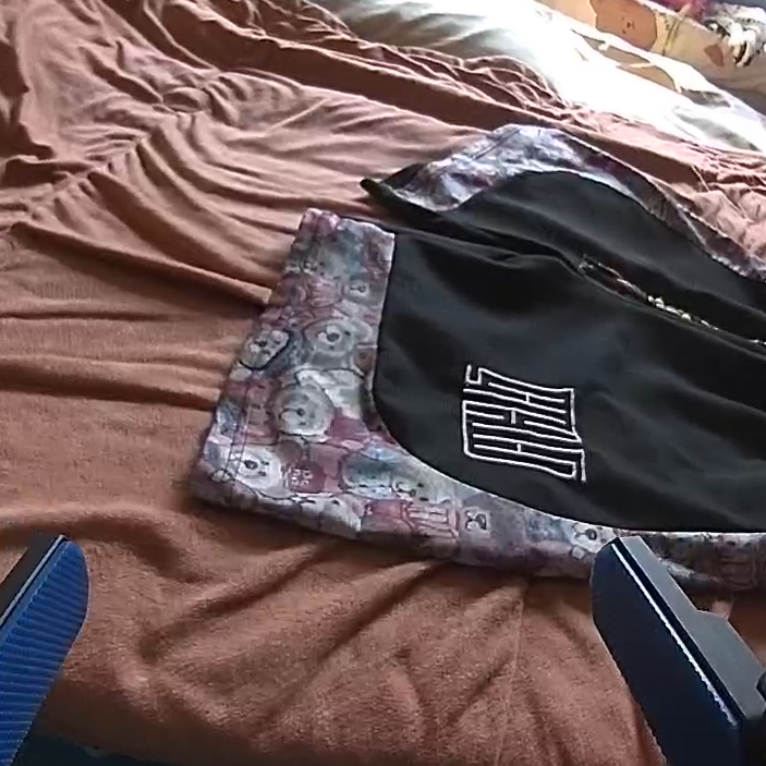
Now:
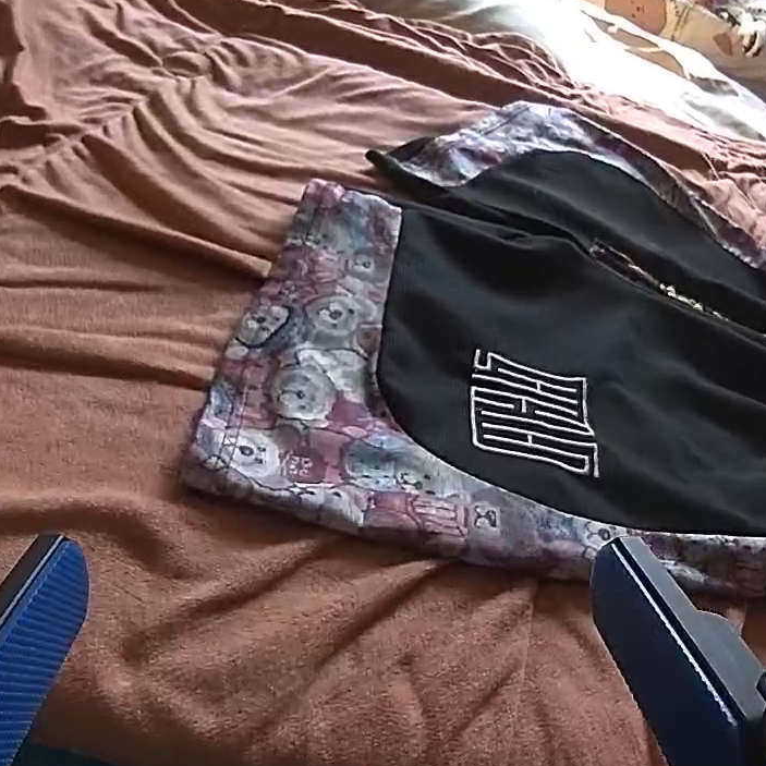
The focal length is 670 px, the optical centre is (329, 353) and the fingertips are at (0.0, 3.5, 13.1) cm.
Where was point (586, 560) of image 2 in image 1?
[575, 559]
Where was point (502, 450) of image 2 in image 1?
[493, 459]
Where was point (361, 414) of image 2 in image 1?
[358, 429]
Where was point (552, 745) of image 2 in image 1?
[544, 731]
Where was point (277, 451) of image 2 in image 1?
[279, 464]
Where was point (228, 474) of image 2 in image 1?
[234, 486]
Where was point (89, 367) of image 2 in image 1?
[103, 392]
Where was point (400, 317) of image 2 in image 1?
[394, 337]
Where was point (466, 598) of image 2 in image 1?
[459, 596]
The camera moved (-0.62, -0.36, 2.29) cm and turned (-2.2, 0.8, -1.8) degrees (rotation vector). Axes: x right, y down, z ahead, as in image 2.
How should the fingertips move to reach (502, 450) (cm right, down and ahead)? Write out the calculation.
In image 1: (493, 459)
Lens distortion: small
Corrected for the turn = (493, 459) rotated by (2.2, -0.8, 1.8) degrees = (479, 437)
Disparity in x = 479 - 502 = -23 px
Pixels from centre = 479 - 329 = 150 px
Depth = (focal length * move right - pixels from centre * move ahead) / disparity = (670 * (-0.62) - 150 * 2.29) / (-23) = (-415.4 - 343.5) / (-23) = -758.9 / (-23) = 33.0 cm
Right of the camera ≈ 8.8 cm
Down from the camera ≈ 4.9 cm
Offset = (right, down, depth) - fingertips = (8.8, 4.9, 33.0) - (0.0, 3.5, 13.1) = (8.8, 1.4, 19.9) cm
If I closed now, would that point be between the fingertips? no
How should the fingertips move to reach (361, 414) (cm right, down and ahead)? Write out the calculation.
In image 1: (358, 429)
Lens distortion: small
Corrected for the turn = (358, 429) rotated by (2.2, -0.8, 1.8) degrees = (347, 404)
Disparity in x = 347 - 361 = -14 px
Pixels from centre = 347 - 329 = 18 px
Depth = (focal length * move right - pixels from centre * move ahead) / disparity = (670 * (-0.62) - 18 * 2.29) / (-14) = (-415.4 - 41.22) / (-14) = -456.62 / (-14) = 32.6 cm
Right of the camera = (x - centre x) * depth / focal length = (361 - 329) * 32.6 / 670 = 1.6 cm
Down from the camera = (y - centre y) * depth / focal length = (414 - 353) * 32.6 / 670 = 3.0 cm
Offset = (right, down, depth) - fingertips = (1.6, 3.0, 32.6) - (0.0, 3.5, 13.1) = (1.6, -0.5, 19.5) cm
If I closed now, would that point be between the fingertips? no
